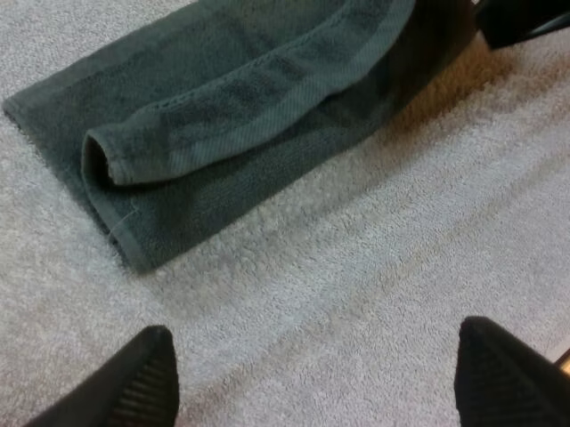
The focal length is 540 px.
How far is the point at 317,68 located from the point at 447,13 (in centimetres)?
10.7

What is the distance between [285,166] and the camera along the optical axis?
0.33m

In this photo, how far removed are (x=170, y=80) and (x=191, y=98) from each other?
2.4cm

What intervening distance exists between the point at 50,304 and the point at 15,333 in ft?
0.07

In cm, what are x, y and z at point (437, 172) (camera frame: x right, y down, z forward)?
(9.4, -3.4, 36.3)

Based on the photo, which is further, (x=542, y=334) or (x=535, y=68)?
(x=535, y=68)

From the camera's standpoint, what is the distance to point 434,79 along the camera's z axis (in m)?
0.39

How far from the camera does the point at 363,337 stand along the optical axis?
0.31 meters

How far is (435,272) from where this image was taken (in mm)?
339

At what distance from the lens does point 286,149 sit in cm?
33.3

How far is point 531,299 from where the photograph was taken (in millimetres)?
352

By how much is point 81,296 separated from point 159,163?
0.267 feet

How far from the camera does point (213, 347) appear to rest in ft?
0.94

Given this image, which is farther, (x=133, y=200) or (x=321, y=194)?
(x=321, y=194)

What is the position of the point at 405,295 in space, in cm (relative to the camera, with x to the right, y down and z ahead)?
(6.6, 4.4, 32.8)

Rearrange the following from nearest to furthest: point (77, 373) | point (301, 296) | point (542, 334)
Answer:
point (77, 373) → point (301, 296) → point (542, 334)

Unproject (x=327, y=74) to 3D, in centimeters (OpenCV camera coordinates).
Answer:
(2.0, -9.6, 34.9)

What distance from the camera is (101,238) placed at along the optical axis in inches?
11.48

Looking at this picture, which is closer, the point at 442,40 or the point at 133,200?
the point at 133,200

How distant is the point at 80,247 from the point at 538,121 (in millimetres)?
326

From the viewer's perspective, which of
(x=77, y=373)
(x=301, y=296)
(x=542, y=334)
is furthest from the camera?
(x=542, y=334)

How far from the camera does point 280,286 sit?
309 mm

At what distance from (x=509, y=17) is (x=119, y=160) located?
206 mm
